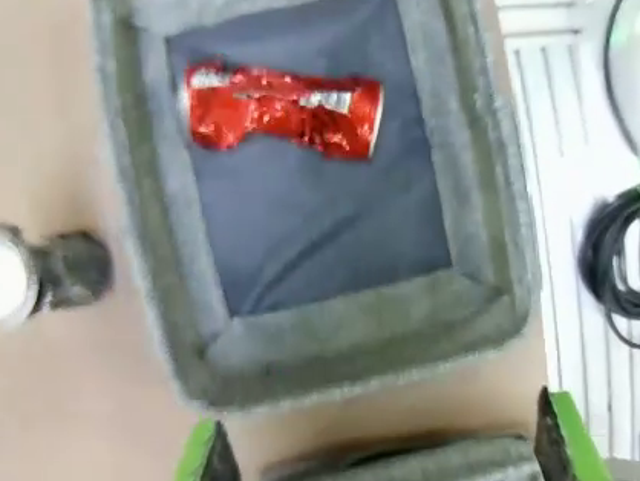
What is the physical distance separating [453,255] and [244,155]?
157mm

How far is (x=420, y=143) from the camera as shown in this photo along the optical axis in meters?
0.368

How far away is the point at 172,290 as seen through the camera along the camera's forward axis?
35.4cm

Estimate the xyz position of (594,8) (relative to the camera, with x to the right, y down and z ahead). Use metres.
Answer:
(0.275, -0.242, 0.485)

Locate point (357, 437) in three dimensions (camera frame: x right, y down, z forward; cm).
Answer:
(2.7, 14.5, 39.3)

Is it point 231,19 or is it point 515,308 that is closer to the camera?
point 515,308

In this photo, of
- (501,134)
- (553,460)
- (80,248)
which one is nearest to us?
(553,460)

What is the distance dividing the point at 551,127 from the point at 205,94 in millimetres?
352

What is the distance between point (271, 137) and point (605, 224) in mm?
340

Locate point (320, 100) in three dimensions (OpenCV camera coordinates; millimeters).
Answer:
(0, -83, 321)

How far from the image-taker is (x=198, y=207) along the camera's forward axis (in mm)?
370

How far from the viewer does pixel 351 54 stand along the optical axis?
362 millimetres

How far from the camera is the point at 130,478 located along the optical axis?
1.298ft

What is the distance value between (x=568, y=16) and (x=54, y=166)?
49.0 cm

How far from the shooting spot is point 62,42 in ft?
1.204

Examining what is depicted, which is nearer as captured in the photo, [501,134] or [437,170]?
[501,134]

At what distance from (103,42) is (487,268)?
28.4 centimetres

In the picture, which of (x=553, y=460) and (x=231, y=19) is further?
(x=231, y=19)

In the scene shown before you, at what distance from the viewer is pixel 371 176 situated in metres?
0.371

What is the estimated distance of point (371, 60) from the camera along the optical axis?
36.2 cm

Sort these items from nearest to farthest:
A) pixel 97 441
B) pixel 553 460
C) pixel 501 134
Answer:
1. pixel 553 460
2. pixel 501 134
3. pixel 97 441

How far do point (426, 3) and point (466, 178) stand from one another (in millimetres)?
123

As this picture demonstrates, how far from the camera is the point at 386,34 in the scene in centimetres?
36.0
